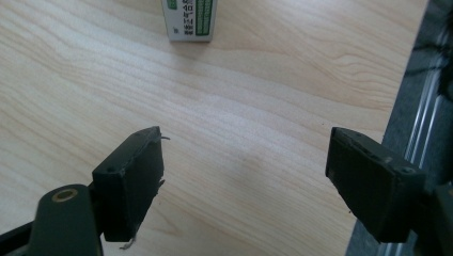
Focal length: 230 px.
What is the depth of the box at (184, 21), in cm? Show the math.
Physical size ≈ 2.8 cm
Endpoints: (165, 21), (214, 21)
Size in the image = 214 - 165 = 49 px
Depth = focal length × physical size / size in the image = 230 × 2.8 / 49 = 13.1 cm
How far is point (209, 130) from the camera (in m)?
0.143
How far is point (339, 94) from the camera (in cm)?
16.3
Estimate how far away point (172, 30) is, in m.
0.137
